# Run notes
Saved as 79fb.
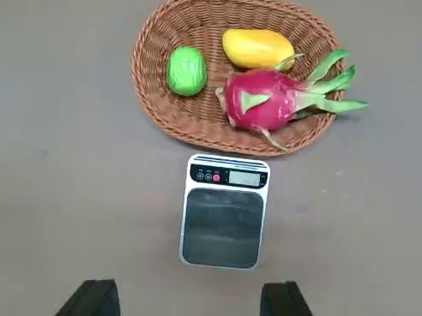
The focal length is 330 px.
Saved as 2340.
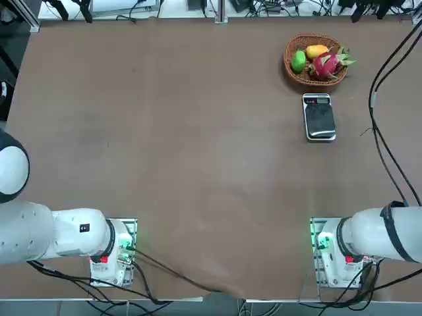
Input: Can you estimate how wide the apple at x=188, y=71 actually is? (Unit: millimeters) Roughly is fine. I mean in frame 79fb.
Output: The apple at x=188, y=71: about 65 millimetres.
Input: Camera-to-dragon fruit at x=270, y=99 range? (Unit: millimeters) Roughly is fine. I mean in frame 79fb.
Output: Roughly 479 millimetres.
